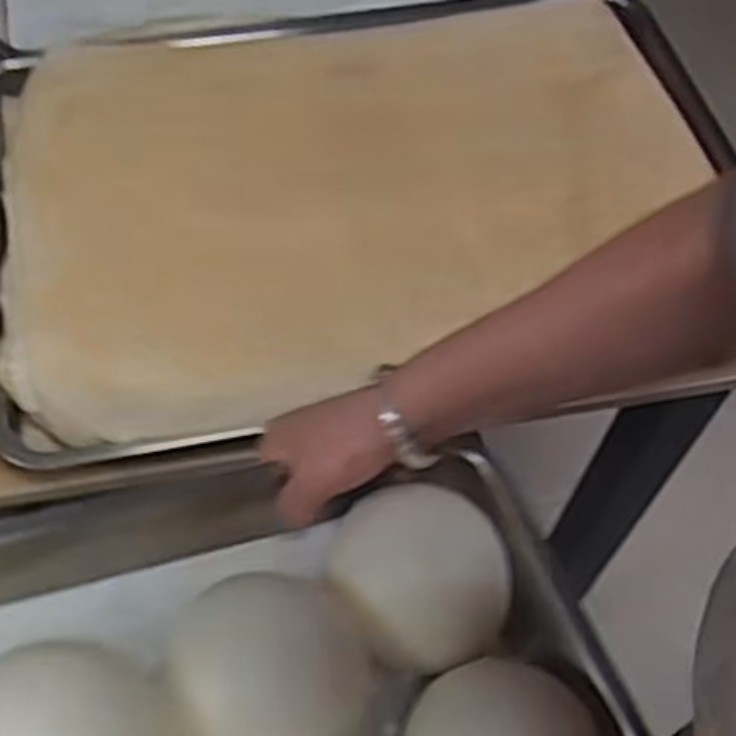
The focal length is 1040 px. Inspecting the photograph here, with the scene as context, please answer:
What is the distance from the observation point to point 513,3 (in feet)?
2.973

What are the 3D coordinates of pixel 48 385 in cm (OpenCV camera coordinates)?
(-20.3, 1.1, 65.8)

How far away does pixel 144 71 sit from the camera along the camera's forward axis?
836 millimetres

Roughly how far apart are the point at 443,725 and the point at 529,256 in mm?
365

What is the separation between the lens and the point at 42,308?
68.4 centimetres

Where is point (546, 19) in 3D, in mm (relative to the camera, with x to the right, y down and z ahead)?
(152, -297, 892)

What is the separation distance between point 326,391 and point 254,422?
5.3 centimetres

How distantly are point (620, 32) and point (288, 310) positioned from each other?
1.332ft

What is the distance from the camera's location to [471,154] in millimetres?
788

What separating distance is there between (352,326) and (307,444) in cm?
20.3

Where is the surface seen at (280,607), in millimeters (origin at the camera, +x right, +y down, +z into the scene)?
(-44, 120, 523)

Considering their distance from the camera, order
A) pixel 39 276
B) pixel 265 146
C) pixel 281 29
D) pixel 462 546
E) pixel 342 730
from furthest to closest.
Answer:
pixel 281 29
pixel 265 146
pixel 39 276
pixel 462 546
pixel 342 730

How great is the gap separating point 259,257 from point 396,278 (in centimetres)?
9.8

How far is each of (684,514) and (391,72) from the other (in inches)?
30.09

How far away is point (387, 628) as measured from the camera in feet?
1.742

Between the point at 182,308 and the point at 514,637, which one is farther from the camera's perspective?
the point at 182,308

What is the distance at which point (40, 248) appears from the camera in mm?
710

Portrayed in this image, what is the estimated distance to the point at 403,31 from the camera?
88.3cm

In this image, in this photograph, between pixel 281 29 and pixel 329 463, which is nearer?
pixel 329 463

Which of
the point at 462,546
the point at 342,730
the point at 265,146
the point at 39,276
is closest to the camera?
the point at 342,730

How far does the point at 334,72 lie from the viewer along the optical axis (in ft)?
2.711

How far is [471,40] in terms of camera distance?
0.870 meters
